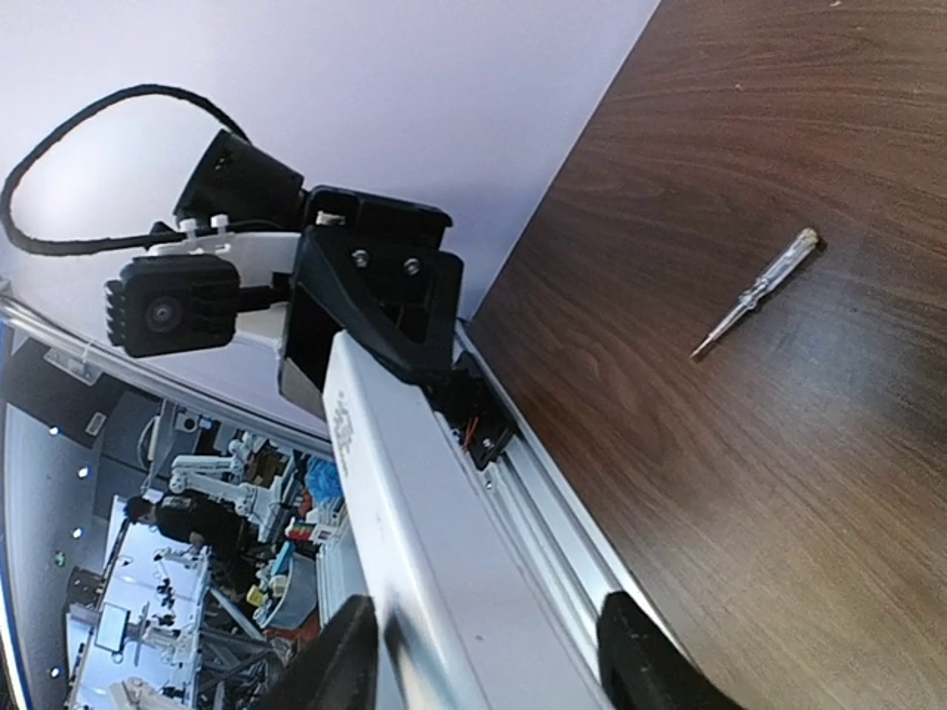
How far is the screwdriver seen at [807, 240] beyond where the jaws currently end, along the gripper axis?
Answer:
23.2 cm
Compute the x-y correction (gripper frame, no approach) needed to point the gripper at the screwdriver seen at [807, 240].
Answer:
right: 22.0 cm, up: 4.1 cm
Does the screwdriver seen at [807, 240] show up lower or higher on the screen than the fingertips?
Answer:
higher
